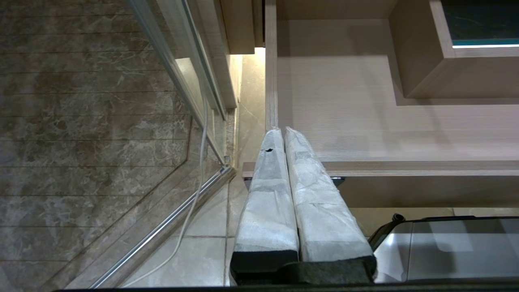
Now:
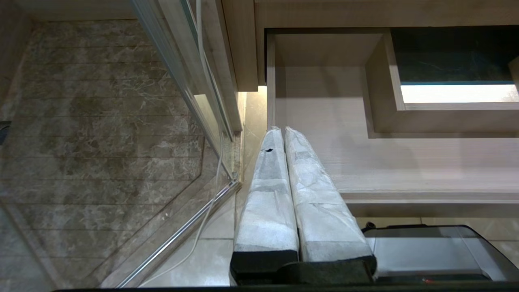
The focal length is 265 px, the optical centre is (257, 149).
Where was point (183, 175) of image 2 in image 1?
[165, 160]
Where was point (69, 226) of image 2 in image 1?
[26, 222]
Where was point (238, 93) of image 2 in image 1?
[231, 57]
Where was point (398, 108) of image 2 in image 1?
[445, 56]
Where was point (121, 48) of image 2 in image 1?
[97, 17]
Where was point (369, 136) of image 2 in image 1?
[398, 103]
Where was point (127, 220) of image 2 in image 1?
[96, 215]
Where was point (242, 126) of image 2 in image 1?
[237, 103]
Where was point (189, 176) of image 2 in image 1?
[173, 161]
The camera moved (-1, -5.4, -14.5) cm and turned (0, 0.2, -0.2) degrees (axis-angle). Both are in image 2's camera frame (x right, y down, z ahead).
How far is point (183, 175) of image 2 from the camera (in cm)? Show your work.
Same point in image 1: (165, 160)
Lens distortion: small
Corrected for the turn = (165, 160) rotated by (0, -0.2, 0.2) degrees = (164, 160)
Shift in x = 164 − 183 = -19 px
Pixels from centre = 164 − 257 = -93 px
Depth = (focal length × move right − pixels from centre × move ahead) ÷ shift = (265 × (-1) − (-93) × (-14.5)) ÷ (-19) = (-265 − 1348.5) ÷ (-19) = -1613.5 ÷ (-19) = 84.9 cm
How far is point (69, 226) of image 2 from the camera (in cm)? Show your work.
Same point in image 1: (26, 222)
Lens distortion: small
Corrected for the turn = (26, 222) rotated by (0, -0.2, 0.2) degrees = (24, 221)
Shift in x = 24 − 69 = -45 px
Pixels from centre = 24 − 257 = -233 px
Depth = (focal length × move right − pixels from centre × move ahead) ÷ shift = (265 × (-1) − (-233) × (-14.5)) ÷ (-45) = (-265 − 3378.5) ÷ (-45) = -3643.5 ÷ (-45) = 81.0 cm
